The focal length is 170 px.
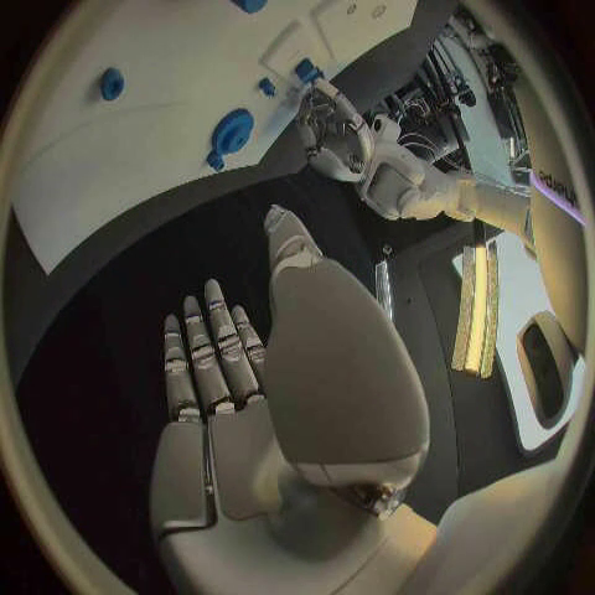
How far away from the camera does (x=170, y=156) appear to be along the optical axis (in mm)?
132

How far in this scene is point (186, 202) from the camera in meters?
0.245

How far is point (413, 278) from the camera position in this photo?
220.3 centimetres

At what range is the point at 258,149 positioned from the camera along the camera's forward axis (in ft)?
0.913

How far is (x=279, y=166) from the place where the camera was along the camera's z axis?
18.84 inches

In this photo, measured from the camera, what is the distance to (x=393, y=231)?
2601mm

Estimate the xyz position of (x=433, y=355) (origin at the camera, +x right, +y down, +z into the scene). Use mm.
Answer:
(1599, 524, 1464)

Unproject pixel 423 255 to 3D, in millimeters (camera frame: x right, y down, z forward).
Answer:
(2213, -564, 2294)

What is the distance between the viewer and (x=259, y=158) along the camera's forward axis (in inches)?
12.37

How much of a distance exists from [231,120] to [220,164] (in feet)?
0.188

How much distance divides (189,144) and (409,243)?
337.8cm

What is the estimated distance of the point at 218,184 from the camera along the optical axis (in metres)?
0.291

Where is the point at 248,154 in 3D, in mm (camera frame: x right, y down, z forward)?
(-83, -218, 268)

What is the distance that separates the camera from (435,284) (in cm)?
188.2
